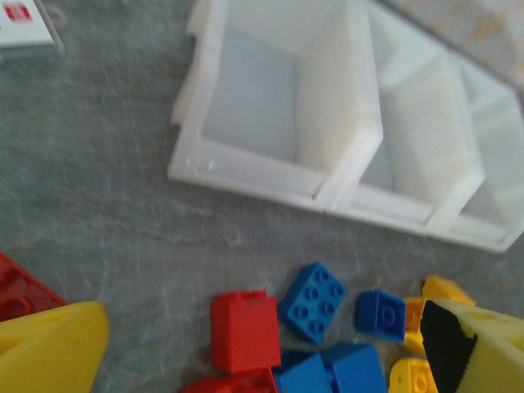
Pushing it toward the image centre, which direction does the blue lego located at (x=381, y=311) go: left or right? -> Left
Spin the picture a full turn in its own plane. Which side of the red lego located at (x=244, y=321) is the blue lego located at (x=381, y=311) on then, right or left? -> Right
